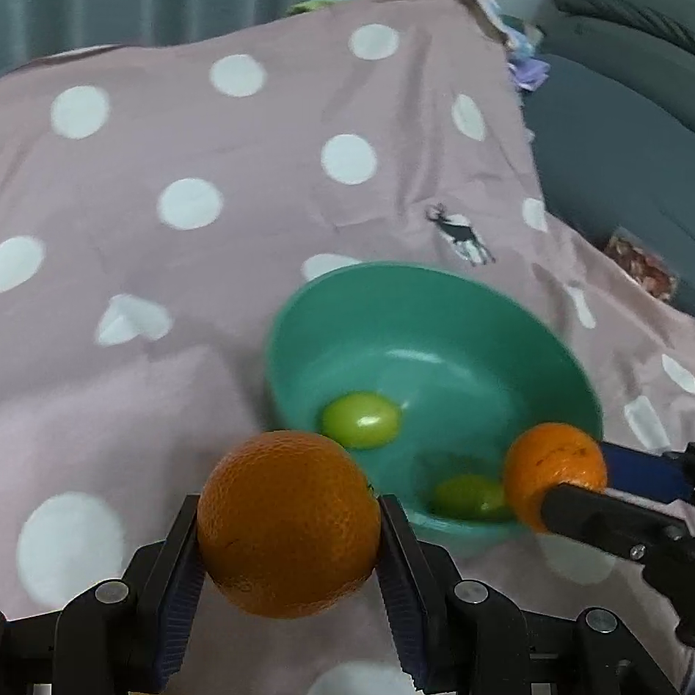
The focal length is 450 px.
Give the 3D distance separating the oval green fruit seen at x=360, y=419 and the teal container seen at x=470, y=366. Round it. Answer: 0.12 meters
Measure the width of the orange seen at x=287, y=518 from the image. Round it. Answer: 0.04 meters
I need the width of the oval green fruit seen at x=360, y=419. Round it. Answer: 0.03 meters
How far away from the viewer does the orange seen at x=287, y=518 sit? Round it. Answer: 0.09 meters
How far is the oval green fruit seen at x=360, y=419 from where the picture was taken? Round it. Answer: 0.27 meters
